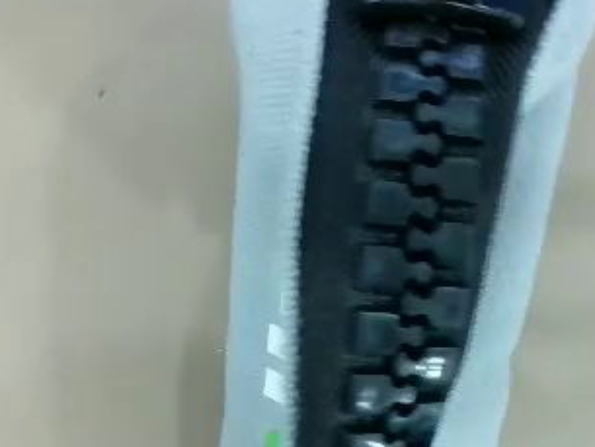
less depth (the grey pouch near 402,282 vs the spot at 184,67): The grey pouch near 402,282
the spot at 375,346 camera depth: 8 cm
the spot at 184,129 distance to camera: 18 cm
